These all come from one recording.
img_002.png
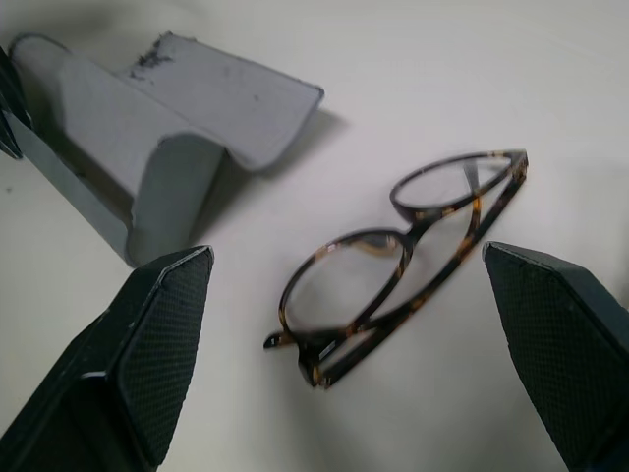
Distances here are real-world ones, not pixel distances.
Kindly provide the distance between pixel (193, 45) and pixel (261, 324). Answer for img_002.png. 8.3 inches
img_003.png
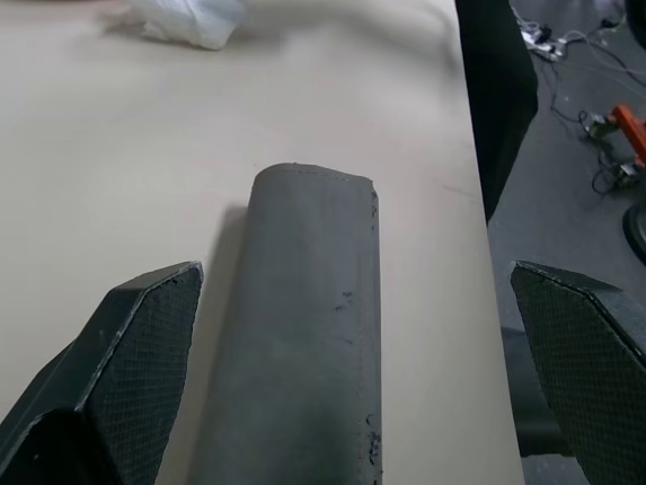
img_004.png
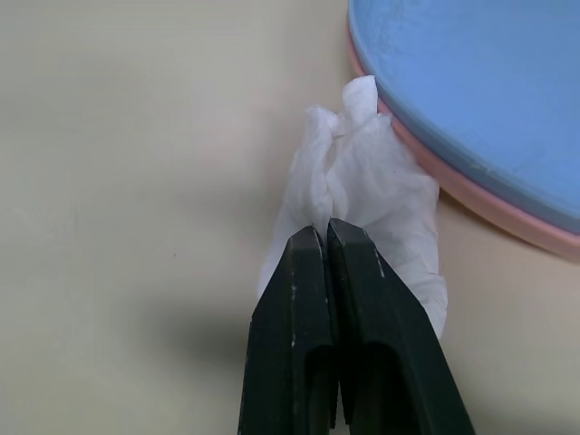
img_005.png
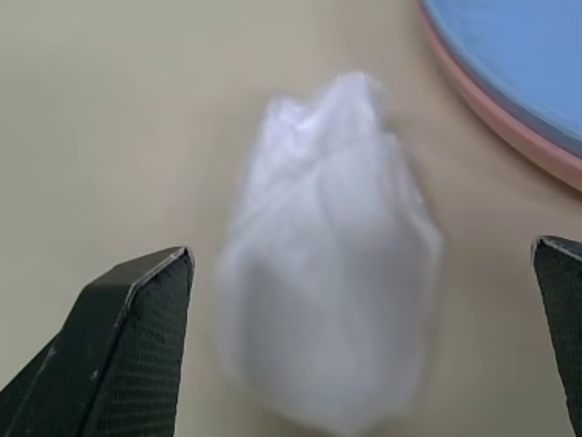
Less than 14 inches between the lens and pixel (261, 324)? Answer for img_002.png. yes
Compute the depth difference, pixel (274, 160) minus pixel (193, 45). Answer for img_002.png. -2.9 inches
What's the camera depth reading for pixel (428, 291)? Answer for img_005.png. 5.4 inches
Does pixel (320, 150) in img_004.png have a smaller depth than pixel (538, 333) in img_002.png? no
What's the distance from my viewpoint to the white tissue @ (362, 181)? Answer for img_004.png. 4.1 inches
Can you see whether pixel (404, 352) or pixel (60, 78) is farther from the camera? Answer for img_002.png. pixel (60, 78)
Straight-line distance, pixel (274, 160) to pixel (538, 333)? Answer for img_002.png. 5.7 inches
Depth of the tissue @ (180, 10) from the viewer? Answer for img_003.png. 11.0 inches
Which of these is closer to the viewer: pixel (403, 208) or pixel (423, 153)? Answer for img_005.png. pixel (403, 208)
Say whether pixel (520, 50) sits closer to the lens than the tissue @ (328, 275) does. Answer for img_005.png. no
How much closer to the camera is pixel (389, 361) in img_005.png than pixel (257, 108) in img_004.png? 0.8 inches
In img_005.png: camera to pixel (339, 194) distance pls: 5.6 inches
